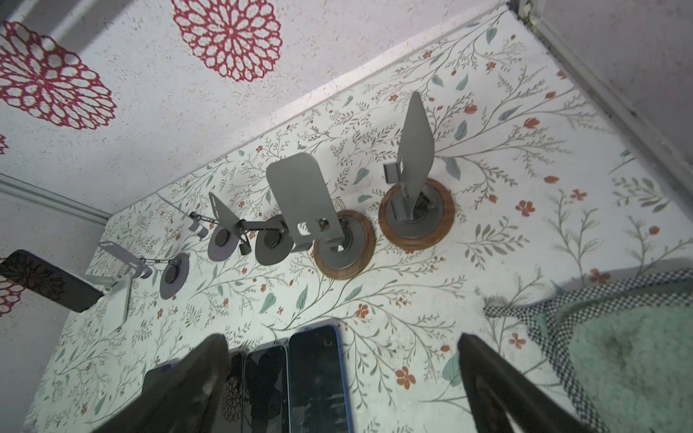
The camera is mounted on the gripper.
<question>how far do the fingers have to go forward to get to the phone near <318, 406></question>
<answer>The approach-axis offset between the TCP and the phone near <318, 406> is 9 centimeters.</answer>
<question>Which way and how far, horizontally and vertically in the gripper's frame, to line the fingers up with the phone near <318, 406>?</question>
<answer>The sideways and vertical offset from the gripper's axis to the phone near <318, 406> is 3 centimeters left and 21 centimeters down.</answer>
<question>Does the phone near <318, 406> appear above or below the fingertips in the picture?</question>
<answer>The phone near <318, 406> appears below the fingertips in the picture.</answer>
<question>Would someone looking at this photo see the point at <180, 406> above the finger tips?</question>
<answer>No.</answer>
